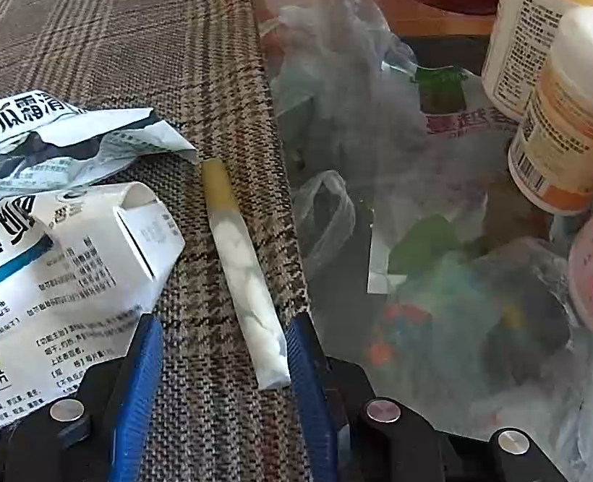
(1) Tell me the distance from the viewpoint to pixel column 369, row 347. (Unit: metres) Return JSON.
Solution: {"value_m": 0.245}
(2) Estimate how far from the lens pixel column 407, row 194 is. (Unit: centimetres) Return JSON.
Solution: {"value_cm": 29.6}
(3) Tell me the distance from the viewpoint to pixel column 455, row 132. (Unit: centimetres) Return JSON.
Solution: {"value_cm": 32.6}
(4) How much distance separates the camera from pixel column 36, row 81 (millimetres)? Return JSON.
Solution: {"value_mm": 242}
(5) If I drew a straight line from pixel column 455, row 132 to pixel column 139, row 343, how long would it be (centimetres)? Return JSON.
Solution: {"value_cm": 29.8}
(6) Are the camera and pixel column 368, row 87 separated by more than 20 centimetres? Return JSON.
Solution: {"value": true}
